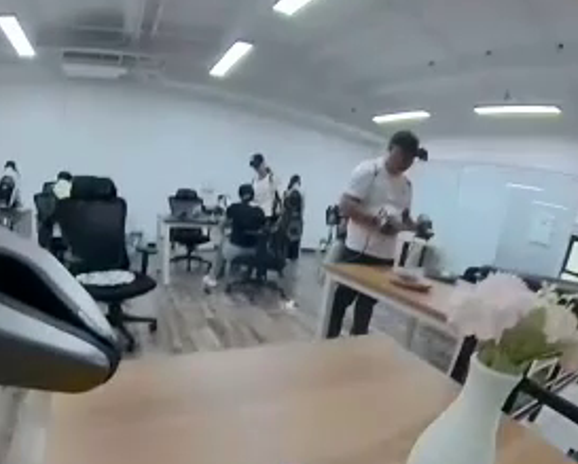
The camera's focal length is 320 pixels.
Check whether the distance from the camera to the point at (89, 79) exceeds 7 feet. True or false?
True.
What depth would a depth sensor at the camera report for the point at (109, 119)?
16.4 feet.
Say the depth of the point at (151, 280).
7.2 feet.
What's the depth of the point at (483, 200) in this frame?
16.4 feet.
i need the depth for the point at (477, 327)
0.9 feet.
